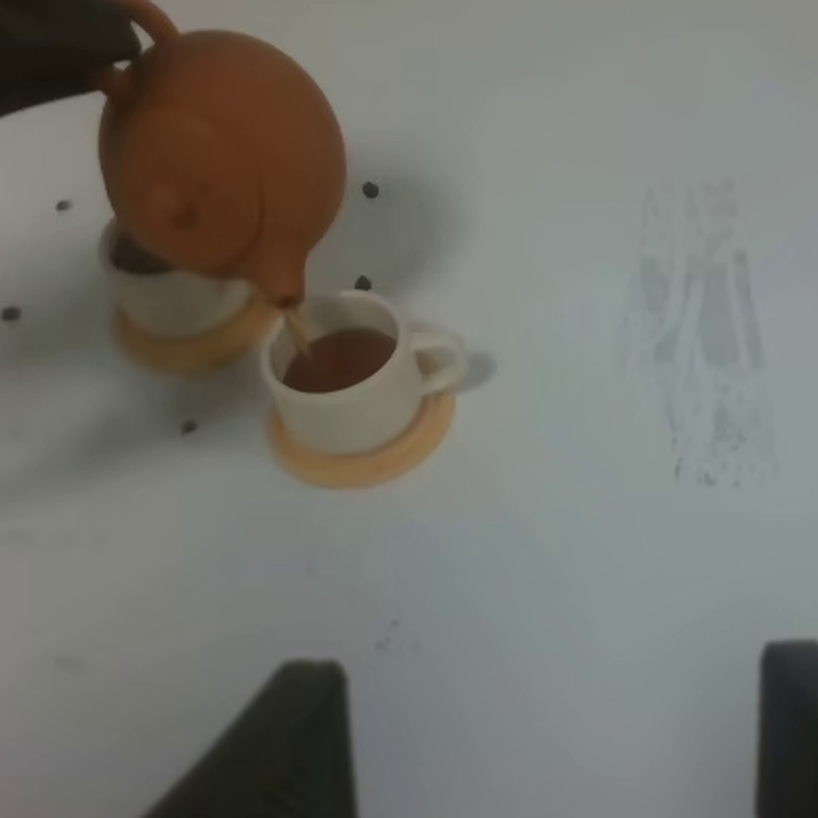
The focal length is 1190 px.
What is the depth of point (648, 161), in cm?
54.7
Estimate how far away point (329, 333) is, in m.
0.461
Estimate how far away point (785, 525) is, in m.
0.411
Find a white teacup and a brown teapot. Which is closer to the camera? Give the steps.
White teacup: pixel (343, 373), depth ~ 45.4 cm
Brown teapot: pixel (224, 143), depth ~ 36.2 cm
Compare the depths: 36.2 < 45.4
Closer to the camera: brown teapot
